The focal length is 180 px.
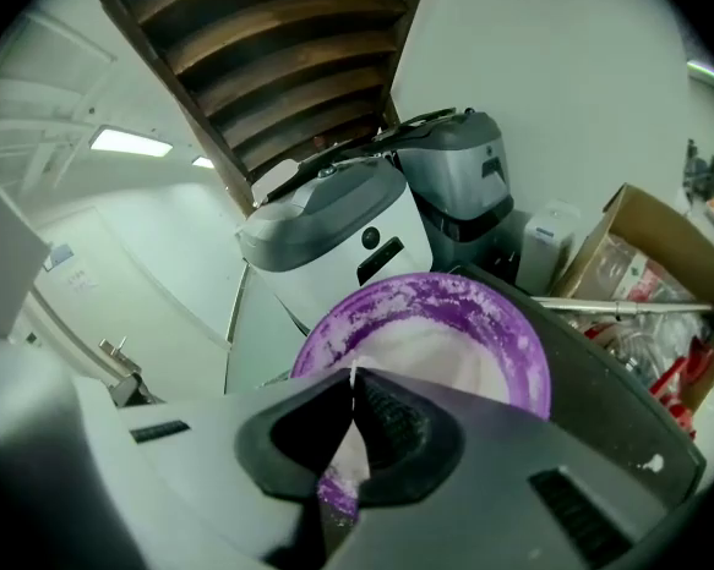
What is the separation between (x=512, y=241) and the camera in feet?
2.877

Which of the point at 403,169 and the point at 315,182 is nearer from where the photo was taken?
the point at 315,182

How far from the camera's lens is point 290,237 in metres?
0.358

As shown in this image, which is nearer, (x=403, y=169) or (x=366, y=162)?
(x=366, y=162)

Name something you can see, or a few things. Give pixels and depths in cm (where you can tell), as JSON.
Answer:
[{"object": "black table", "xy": [619, 395]}, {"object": "washer", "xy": [336, 240], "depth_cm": 38.2}, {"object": "box", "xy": [648, 230]}]

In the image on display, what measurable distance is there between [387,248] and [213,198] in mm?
4795

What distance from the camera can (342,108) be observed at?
1.048m

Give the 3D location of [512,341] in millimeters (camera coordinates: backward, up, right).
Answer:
(-101, -39, 104)

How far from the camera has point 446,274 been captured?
13.7 centimetres

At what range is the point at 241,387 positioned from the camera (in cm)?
152.2

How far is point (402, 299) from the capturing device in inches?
6.79

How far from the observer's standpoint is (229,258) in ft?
10.284

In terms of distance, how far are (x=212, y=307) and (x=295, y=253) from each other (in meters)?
2.604

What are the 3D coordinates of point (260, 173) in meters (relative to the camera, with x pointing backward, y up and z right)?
(-1.189, 0.867, -0.751)

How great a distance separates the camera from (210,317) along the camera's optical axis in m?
2.014

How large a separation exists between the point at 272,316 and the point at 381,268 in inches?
79.18

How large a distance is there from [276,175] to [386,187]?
14.31 inches

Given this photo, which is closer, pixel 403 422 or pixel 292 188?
pixel 403 422
